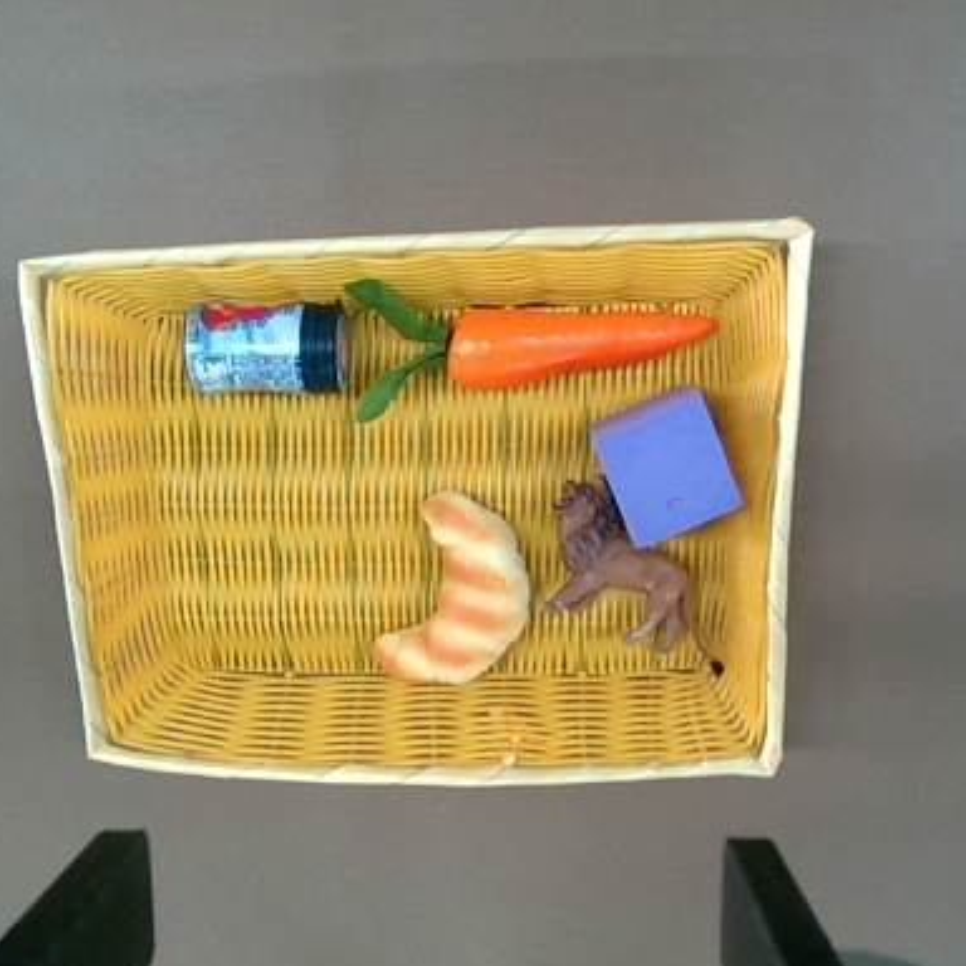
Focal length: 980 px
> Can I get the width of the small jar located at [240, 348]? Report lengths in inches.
1.7 in
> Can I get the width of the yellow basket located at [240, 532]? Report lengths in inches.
15.1 in
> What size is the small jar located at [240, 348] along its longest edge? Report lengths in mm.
83 mm
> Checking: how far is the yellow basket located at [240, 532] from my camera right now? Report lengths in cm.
57.4 cm
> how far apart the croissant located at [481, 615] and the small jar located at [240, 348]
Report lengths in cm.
19.1 cm
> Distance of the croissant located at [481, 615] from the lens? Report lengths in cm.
53.8 cm
